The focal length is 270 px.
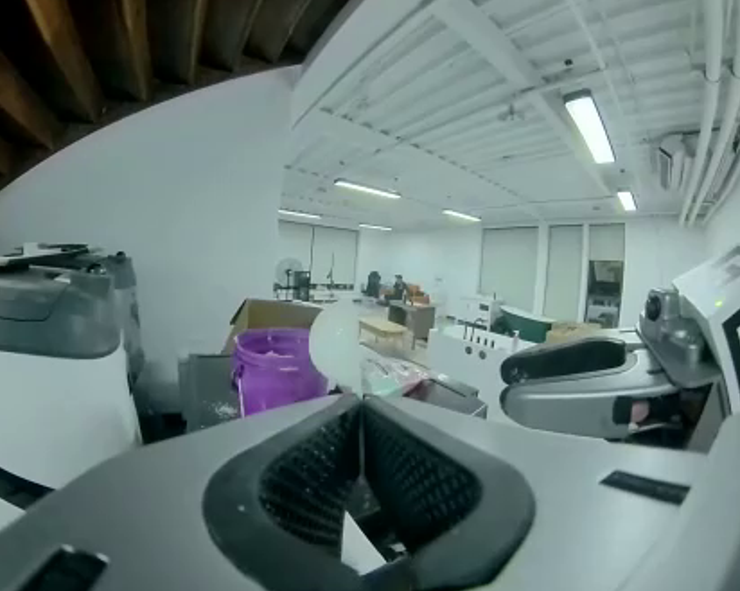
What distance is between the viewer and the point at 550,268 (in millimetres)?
5054

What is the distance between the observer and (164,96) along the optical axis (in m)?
1.038

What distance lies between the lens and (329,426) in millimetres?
95

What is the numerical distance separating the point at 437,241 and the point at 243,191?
196.37 inches

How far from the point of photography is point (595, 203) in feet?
11.720

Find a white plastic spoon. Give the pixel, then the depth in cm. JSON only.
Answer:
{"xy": [334, 342], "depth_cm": 13.2}

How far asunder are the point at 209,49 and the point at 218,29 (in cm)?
18.9

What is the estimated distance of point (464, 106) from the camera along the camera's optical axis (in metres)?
2.006

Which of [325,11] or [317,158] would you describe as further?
[317,158]

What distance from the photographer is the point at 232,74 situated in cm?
121.8

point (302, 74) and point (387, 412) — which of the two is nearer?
point (387, 412)

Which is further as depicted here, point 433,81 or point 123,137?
point 433,81

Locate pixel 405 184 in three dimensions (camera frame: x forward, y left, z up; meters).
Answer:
(4.304, -0.605, 1.863)

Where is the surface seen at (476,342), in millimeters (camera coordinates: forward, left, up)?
(3165, -1273, -573)

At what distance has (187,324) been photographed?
1.429 m

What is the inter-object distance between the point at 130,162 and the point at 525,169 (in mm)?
4058

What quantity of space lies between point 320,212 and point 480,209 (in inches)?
124.76

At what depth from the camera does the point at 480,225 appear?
18.127 feet
